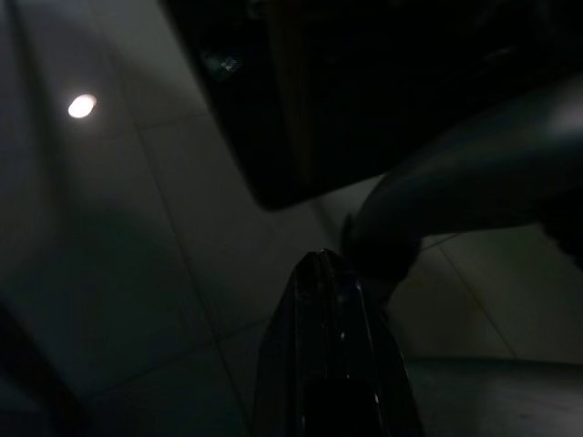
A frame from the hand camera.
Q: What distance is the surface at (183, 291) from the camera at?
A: Estimated at 77.4 centimeters.
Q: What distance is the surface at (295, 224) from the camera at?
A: Estimated at 87.3 centimeters.
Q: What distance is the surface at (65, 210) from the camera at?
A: Estimated at 82.1 centimeters.
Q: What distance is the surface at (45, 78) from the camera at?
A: Estimated at 95.2 centimeters.
